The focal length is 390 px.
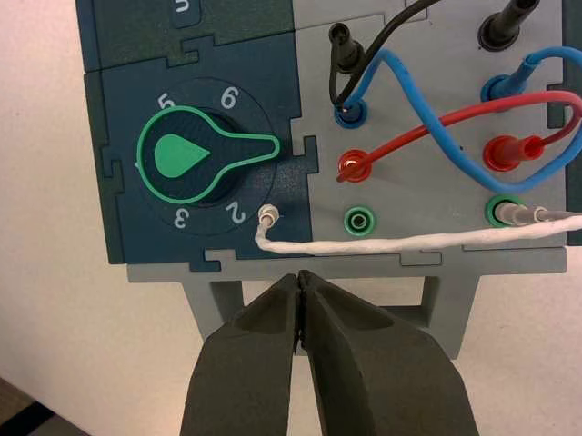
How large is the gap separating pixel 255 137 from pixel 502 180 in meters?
0.101

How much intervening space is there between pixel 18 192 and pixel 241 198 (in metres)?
0.252

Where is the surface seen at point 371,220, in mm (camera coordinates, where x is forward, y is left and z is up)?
(170, -35, -1)

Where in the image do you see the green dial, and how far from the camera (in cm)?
[189, 160], 16.6 cm

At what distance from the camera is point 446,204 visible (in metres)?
0.164

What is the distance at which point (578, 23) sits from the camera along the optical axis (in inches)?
5.78

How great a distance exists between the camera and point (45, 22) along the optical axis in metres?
0.296

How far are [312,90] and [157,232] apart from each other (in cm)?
10.4

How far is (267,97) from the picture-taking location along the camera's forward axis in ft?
0.579

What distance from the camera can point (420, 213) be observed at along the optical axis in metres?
0.167

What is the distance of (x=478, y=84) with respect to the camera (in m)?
0.157

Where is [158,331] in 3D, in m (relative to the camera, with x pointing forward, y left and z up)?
(0.307, 0.107, -0.092)

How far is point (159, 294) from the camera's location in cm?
30.3

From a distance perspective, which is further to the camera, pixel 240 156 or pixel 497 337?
pixel 497 337

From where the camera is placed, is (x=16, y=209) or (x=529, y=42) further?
(x=16, y=209)

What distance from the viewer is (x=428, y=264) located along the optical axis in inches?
6.62

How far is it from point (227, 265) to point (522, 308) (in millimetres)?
186

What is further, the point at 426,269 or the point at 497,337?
the point at 497,337
